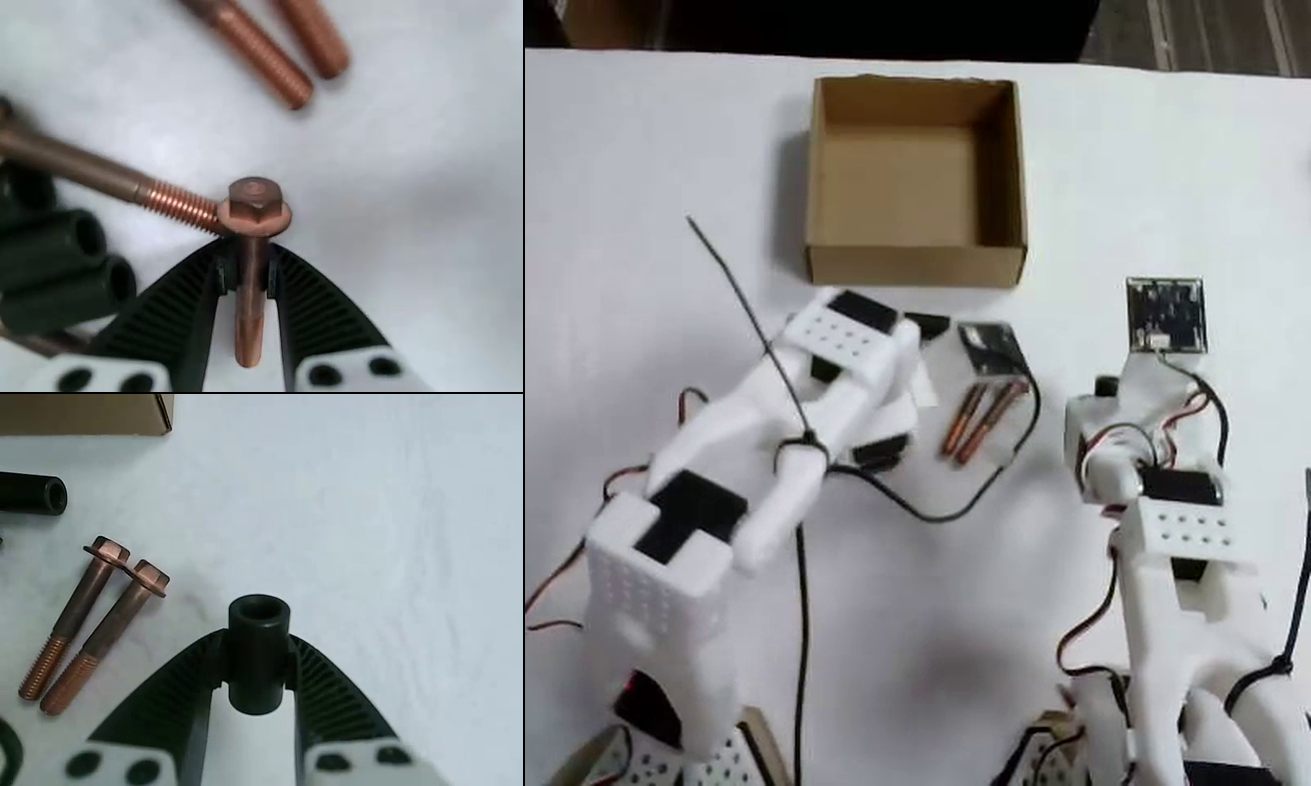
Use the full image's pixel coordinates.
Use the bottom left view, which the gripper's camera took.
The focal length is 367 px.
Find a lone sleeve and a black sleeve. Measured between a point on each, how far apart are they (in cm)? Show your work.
Lone sleeve: at (32, 494), depth ≈ 16.1 cm
Black sleeve: at (259, 627), depth ≈ 11.5 cm
Difference across the image ≈ 11.4 cm
Depth difference = 16.1 - 11.5 = 4.6 cm
Straight-line distance = √(difference across the image² + depth difference²) = √(11.4² + 4.6²) = 12.3 cm
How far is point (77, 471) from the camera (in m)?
0.180
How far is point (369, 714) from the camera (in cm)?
9.2
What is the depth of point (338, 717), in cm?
9.1
